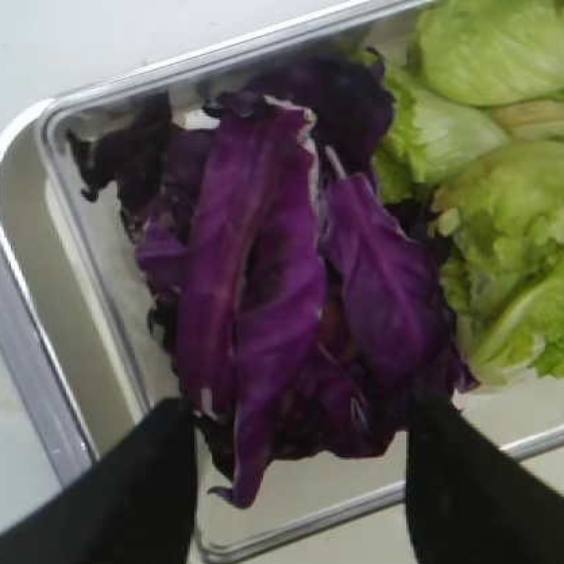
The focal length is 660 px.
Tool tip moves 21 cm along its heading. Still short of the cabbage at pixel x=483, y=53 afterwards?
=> no
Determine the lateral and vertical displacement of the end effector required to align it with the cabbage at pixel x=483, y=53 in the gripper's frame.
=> You'd move 5.3 cm right and 6.5 cm up.
